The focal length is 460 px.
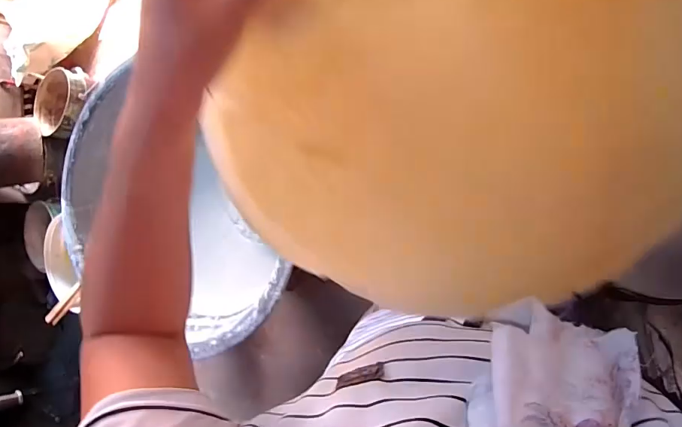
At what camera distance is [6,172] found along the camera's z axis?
1461 millimetres

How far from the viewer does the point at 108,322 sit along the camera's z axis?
29.0 centimetres

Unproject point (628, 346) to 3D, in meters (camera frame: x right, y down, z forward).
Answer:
(0.187, 0.092, 0.253)

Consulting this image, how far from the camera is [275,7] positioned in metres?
0.236

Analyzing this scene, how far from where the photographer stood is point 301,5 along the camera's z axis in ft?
0.767

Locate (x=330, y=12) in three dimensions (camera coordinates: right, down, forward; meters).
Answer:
(-0.006, -0.109, 0.234)

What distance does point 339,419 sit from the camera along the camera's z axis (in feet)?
0.792

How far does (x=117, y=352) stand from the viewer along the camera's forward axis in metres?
0.281

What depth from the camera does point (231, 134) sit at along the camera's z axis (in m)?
0.294

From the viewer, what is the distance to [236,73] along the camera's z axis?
0.882 feet

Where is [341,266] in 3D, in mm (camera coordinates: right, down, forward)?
(0, 39, 341)

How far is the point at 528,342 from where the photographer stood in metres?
0.244
